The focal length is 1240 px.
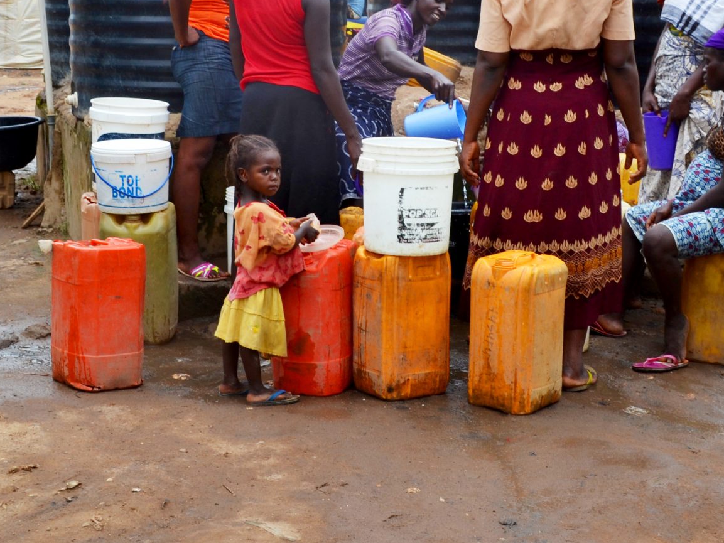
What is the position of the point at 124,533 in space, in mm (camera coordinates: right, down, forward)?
(-719, 786, 3793)

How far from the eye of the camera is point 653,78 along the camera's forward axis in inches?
248

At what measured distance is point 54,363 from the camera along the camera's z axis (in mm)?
5185

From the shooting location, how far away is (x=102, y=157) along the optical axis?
17.6ft

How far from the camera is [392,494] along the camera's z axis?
13.5 feet

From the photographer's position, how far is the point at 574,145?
490 centimetres

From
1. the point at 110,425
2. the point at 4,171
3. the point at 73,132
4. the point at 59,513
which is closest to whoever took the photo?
the point at 59,513

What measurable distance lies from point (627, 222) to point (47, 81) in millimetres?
4632

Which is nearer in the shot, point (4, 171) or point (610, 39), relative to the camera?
point (610, 39)

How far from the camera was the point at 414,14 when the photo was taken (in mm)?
5968

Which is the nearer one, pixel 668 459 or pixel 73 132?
pixel 668 459

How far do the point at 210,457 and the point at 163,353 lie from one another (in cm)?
138

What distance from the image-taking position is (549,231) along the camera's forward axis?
16.3 feet

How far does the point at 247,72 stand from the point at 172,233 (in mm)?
860

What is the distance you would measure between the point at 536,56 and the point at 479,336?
1.13 metres

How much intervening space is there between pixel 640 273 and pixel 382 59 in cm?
187

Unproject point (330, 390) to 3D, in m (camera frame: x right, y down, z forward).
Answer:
(-0.13, 0.48, 5.03)

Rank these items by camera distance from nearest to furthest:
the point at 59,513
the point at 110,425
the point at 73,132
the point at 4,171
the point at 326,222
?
the point at 59,513 → the point at 110,425 → the point at 326,222 → the point at 73,132 → the point at 4,171

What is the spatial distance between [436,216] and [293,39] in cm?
109

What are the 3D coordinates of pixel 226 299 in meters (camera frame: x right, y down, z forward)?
(-0.56, 0.11, 5.10)

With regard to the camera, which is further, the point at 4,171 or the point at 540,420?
the point at 4,171

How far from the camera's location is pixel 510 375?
479 centimetres

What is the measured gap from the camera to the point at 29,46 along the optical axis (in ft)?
79.7
